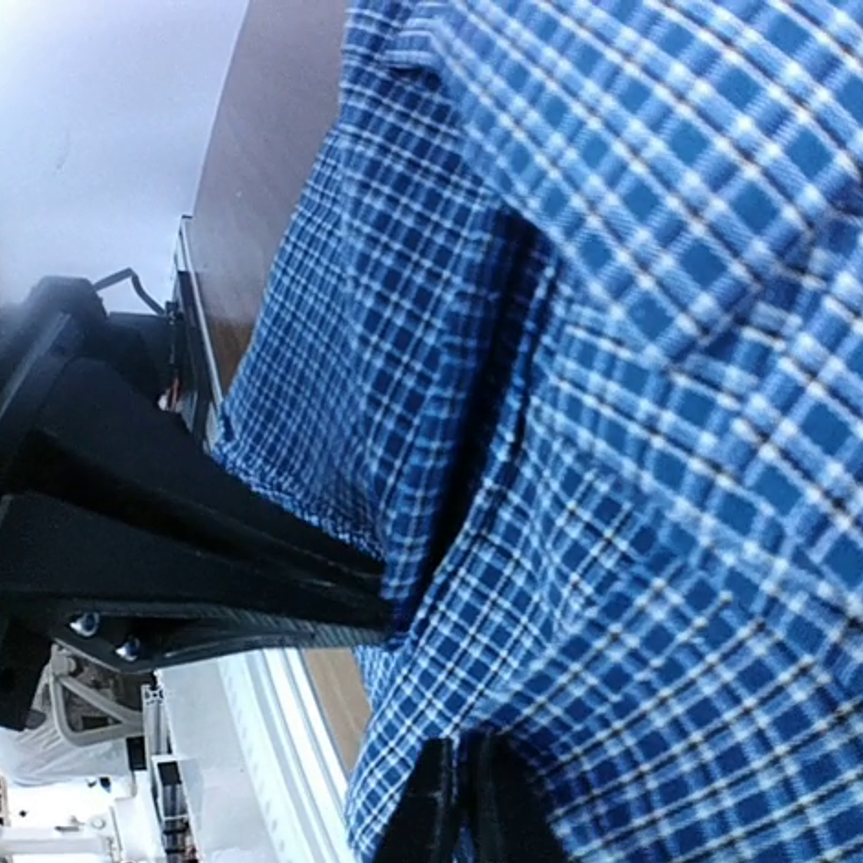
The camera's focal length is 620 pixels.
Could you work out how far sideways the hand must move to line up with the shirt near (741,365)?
It comes to 2.8 centimetres to the right.
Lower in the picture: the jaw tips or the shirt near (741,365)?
The jaw tips are lower in the picture.
